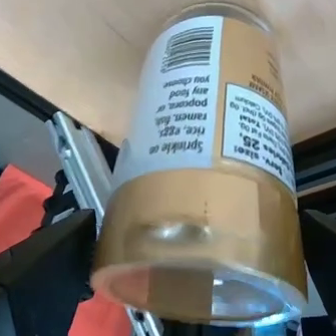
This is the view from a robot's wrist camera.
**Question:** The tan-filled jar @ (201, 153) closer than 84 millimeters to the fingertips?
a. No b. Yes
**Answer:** b.

